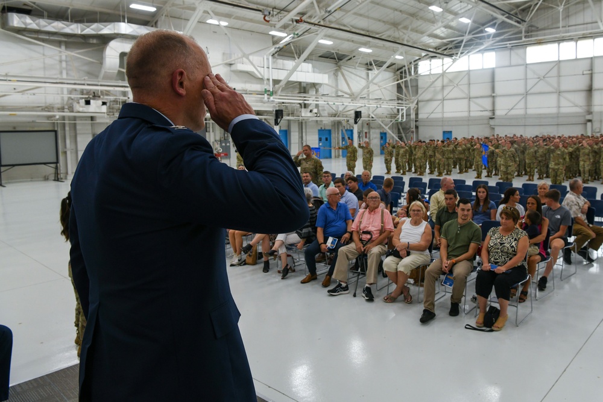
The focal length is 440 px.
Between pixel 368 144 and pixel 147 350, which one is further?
pixel 368 144

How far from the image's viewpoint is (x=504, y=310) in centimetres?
431

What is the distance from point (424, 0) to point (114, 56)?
1375 cm

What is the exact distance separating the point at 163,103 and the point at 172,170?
23 centimetres

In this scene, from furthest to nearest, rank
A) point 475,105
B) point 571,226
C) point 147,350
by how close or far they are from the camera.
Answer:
point 475,105 > point 571,226 > point 147,350

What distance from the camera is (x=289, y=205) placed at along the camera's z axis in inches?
36.9

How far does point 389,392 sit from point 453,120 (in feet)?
90.5

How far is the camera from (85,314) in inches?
46.5

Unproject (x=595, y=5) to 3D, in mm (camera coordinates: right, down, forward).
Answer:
(14315, -9514, 21562)

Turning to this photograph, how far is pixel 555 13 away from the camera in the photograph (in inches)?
920

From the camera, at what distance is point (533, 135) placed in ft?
81.0

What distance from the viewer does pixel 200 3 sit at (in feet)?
41.0

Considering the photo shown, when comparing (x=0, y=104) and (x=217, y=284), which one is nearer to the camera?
(x=217, y=284)

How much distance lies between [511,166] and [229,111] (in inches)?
601

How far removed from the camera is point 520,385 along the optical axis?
3.24 m

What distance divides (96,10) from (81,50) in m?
1.64

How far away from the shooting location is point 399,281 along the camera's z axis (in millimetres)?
5043

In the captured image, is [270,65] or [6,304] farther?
[270,65]

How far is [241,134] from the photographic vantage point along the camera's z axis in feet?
3.28

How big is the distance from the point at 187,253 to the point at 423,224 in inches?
183

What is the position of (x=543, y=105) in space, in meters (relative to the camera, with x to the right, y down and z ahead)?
(13.44, -5.34, 24.64)

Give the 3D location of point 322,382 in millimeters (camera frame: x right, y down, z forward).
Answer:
(163, 1379, 3363)

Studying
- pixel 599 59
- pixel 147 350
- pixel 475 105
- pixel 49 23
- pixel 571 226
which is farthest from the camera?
pixel 475 105
